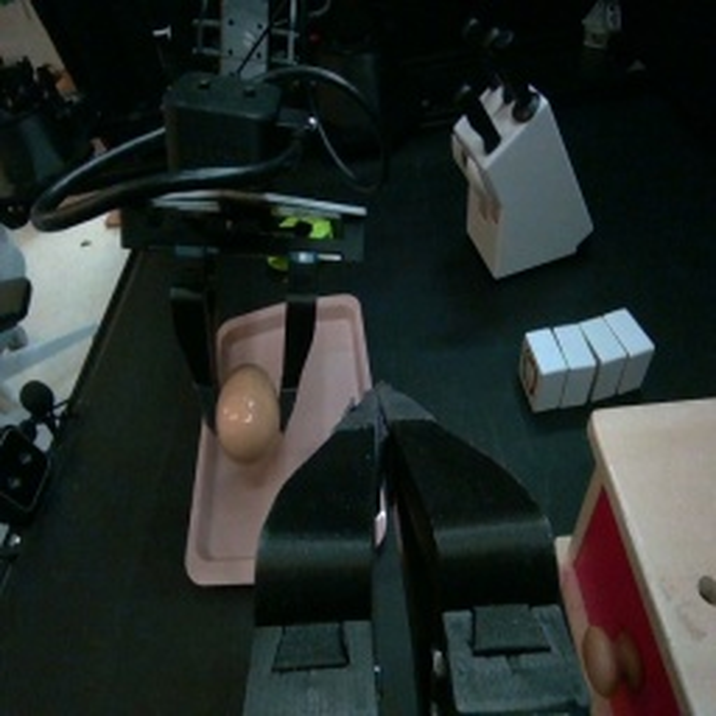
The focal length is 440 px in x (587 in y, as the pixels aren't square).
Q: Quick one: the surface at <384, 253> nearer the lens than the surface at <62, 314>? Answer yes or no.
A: yes
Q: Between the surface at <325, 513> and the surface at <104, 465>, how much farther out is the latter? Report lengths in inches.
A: about 11.9 inches
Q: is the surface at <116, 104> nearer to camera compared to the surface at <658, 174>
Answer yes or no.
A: no
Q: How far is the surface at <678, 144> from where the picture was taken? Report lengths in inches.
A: about 21.7 inches
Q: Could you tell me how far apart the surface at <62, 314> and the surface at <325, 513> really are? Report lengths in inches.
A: about 77.9 inches
